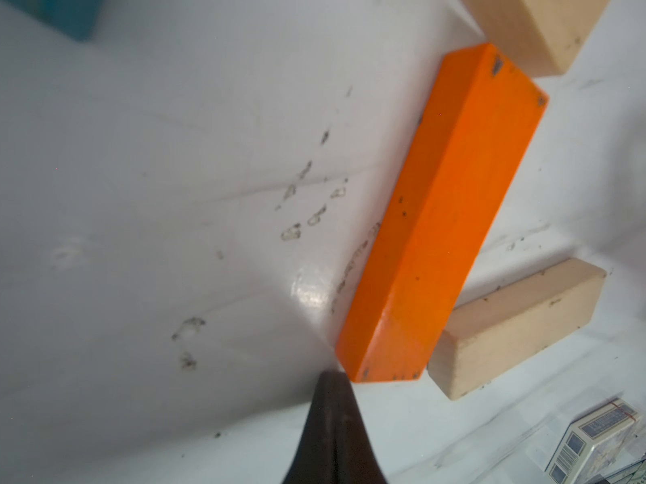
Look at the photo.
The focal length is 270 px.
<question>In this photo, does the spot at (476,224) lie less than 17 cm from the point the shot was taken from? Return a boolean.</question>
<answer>true</answer>
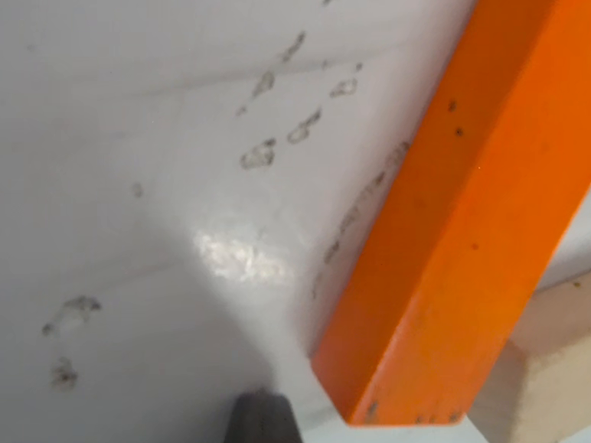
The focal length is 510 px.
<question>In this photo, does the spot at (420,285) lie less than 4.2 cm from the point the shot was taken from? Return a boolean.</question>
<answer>false</answer>
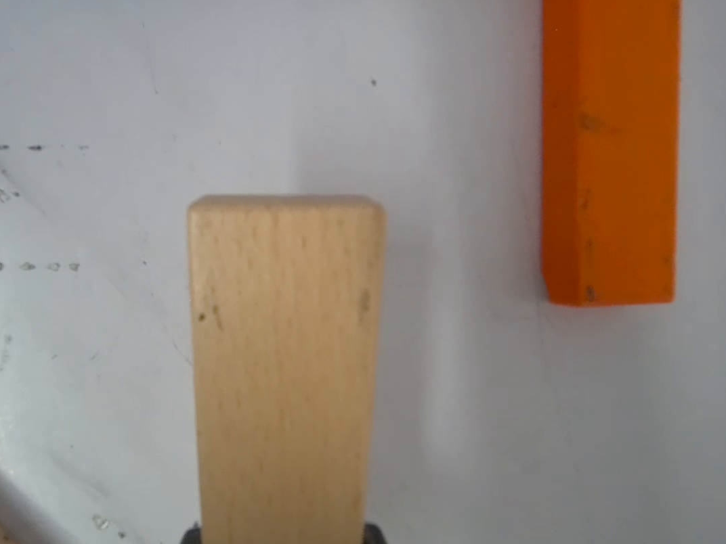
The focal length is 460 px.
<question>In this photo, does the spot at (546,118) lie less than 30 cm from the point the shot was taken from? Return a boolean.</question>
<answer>true</answer>
